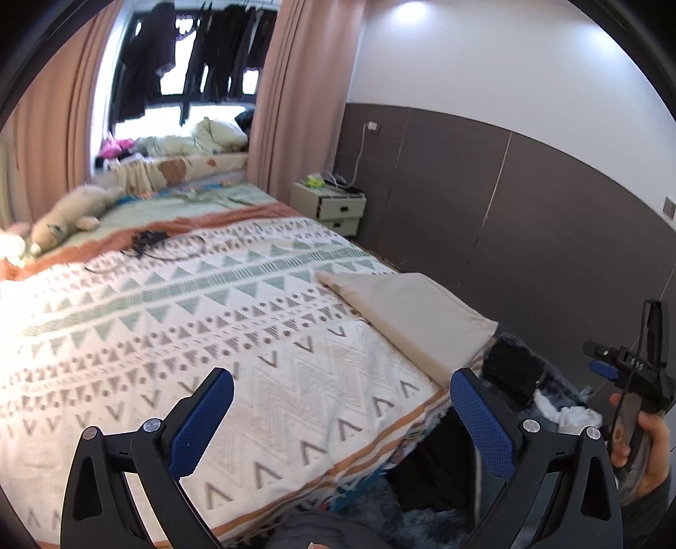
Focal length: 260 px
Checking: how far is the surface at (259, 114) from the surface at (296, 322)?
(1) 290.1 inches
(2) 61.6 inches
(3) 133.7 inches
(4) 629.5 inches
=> (2)
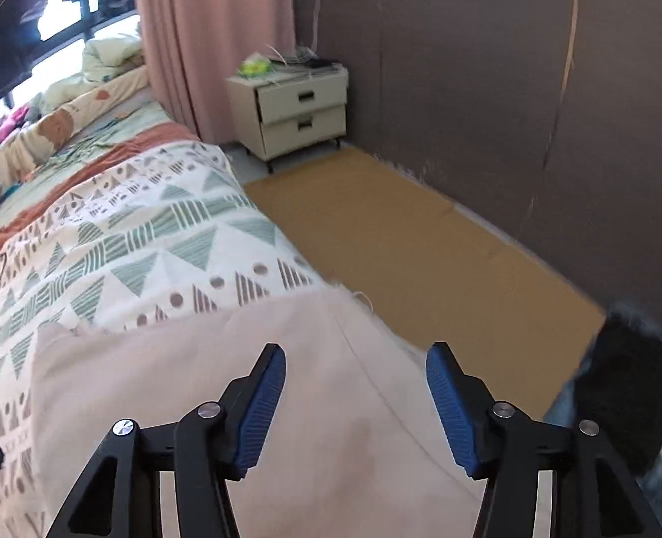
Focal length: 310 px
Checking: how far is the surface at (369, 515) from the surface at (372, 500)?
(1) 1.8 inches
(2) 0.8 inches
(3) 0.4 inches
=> (3)
